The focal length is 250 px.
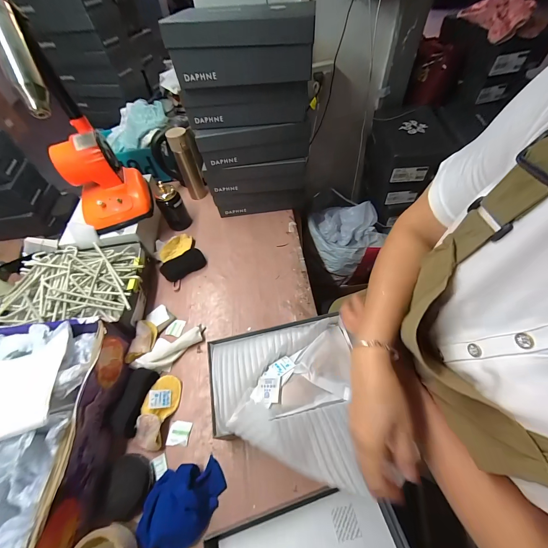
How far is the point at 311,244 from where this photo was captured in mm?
970

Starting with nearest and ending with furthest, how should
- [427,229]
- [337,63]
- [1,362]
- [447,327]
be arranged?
[447,327]
[427,229]
[1,362]
[337,63]

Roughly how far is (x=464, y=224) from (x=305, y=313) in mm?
452

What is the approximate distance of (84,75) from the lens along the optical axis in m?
0.96

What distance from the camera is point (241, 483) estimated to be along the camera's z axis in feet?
1.57

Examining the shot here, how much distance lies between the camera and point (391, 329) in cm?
32.6

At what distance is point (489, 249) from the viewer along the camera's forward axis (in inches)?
8.34

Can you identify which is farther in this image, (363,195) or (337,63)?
(363,195)

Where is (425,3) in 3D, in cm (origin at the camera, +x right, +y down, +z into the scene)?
(45.2, -80.5, 75.4)

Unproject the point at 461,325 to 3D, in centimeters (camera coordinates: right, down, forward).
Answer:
(17.5, 4.8, 24.1)

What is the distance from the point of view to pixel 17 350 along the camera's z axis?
498 millimetres

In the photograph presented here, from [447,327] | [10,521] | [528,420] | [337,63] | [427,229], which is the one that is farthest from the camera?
[337,63]

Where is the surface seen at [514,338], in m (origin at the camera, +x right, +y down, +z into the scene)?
(0.189, 0.051, 0.203)

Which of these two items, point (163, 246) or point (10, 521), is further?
point (163, 246)

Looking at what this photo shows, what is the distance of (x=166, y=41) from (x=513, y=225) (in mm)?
658

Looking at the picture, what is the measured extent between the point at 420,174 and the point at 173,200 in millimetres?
760

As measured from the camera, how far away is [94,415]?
1.525 feet

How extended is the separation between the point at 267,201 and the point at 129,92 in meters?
0.80

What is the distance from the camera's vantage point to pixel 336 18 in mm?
702

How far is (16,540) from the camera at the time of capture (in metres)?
0.34

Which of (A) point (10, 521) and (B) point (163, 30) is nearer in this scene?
(A) point (10, 521)

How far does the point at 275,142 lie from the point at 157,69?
2.638ft

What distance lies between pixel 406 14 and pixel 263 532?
1.29 m
